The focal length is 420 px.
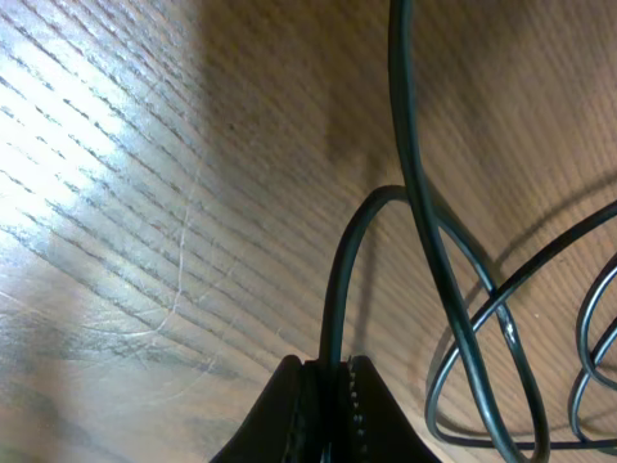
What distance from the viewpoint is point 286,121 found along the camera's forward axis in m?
0.12

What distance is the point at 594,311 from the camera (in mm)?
191

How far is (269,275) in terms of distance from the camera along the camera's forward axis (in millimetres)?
142

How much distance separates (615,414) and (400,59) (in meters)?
0.27

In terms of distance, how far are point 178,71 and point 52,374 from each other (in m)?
0.11

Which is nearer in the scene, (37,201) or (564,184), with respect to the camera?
(37,201)

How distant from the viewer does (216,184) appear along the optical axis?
12.1 centimetres

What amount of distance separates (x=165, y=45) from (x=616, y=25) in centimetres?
12.8

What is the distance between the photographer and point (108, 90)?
10.4 cm

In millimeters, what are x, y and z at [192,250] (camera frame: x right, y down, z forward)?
(-36, 6, 131)

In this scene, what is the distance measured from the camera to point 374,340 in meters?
0.17

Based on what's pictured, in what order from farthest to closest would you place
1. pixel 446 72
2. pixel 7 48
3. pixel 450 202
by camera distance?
pixel 450 202, pixel 446 72, pixel 7 48

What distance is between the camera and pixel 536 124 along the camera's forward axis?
13.1 cm

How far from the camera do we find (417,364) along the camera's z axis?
0.603 ft

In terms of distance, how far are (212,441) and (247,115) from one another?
14.4 cm

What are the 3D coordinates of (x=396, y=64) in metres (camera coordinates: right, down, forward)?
(0.024, -0.045, 0.111)

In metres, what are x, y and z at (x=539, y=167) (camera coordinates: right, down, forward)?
(0.080, -0.022, 0.141)

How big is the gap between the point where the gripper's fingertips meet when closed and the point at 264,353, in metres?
0.07

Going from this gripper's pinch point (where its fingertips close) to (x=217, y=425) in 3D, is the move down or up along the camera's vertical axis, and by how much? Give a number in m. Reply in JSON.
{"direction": "down", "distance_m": 0.048}

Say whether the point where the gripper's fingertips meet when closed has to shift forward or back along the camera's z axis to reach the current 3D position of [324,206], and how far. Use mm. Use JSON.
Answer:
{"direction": "forward", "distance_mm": 37}

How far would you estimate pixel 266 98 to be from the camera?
112 millimetres

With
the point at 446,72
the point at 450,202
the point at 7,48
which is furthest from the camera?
the point at 450,202

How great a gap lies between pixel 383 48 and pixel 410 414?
0.560 feet

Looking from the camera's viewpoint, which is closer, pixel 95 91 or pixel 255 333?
pixel 95 91

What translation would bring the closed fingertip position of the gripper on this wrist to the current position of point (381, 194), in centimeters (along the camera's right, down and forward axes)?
(1.9, -4.5, 3.6)

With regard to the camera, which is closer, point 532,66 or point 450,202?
point 532,66

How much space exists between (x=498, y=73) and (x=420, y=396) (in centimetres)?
14.8
